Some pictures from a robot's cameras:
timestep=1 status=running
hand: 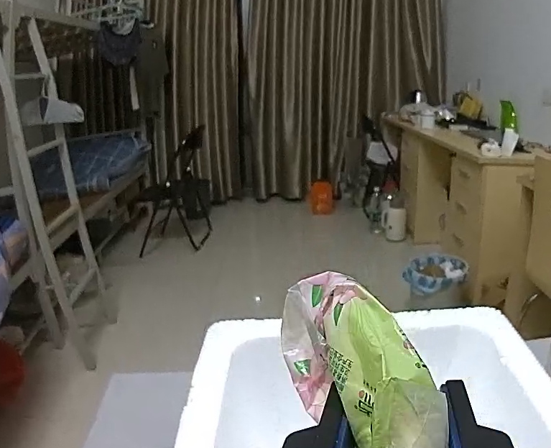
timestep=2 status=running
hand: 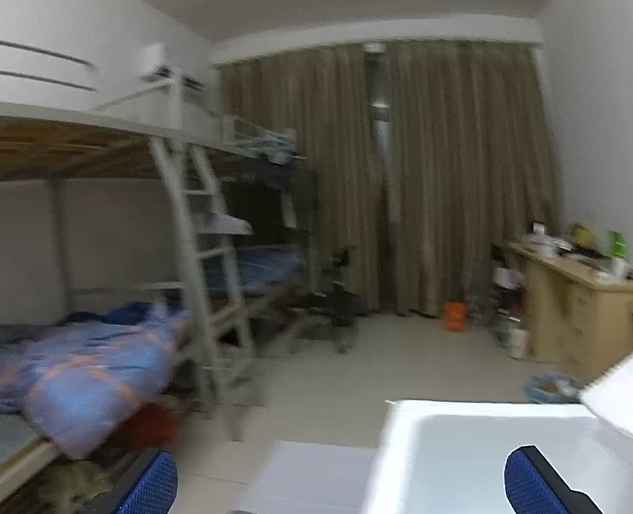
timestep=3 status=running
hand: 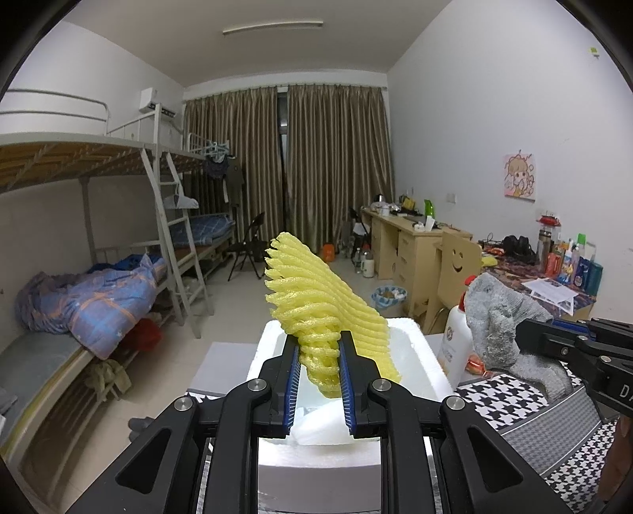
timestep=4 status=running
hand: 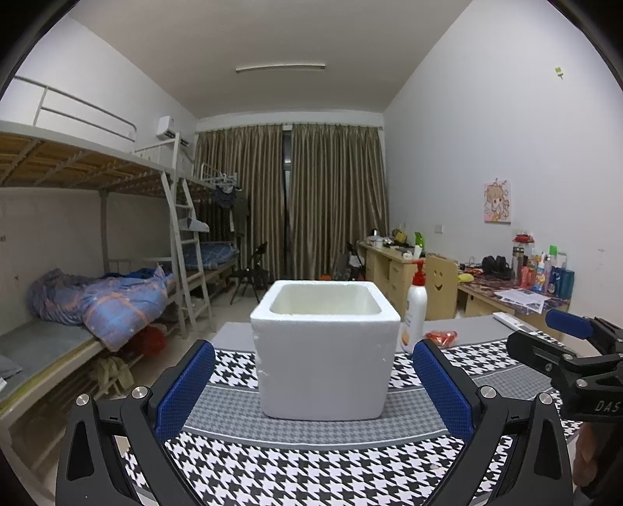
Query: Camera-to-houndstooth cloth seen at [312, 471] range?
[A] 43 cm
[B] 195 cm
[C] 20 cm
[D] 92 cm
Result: C
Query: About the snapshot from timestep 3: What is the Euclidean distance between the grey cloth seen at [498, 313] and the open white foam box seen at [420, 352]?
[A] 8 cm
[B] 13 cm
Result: B
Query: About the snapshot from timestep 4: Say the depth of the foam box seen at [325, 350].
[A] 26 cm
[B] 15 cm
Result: A
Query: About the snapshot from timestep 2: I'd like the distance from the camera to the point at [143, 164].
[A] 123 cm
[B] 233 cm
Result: B
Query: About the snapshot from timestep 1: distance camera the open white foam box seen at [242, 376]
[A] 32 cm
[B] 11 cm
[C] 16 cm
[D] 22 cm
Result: D
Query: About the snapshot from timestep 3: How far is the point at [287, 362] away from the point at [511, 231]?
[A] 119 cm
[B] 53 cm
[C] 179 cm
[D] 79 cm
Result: C
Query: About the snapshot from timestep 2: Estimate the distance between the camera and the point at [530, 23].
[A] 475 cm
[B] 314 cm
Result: B
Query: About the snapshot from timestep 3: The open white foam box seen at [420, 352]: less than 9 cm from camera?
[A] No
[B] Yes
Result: A
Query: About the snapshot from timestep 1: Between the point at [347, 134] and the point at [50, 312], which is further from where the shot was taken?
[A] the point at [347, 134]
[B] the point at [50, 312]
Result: A
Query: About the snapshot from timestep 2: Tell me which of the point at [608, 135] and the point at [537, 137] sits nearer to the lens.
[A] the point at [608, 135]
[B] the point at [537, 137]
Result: A
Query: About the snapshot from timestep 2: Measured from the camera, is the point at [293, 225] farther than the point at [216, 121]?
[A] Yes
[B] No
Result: B
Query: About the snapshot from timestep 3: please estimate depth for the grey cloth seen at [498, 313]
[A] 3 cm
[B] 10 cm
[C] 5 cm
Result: B
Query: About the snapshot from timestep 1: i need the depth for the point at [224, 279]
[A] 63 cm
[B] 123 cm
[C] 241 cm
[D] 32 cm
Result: C
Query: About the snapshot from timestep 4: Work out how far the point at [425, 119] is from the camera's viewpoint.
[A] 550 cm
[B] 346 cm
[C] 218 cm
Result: C
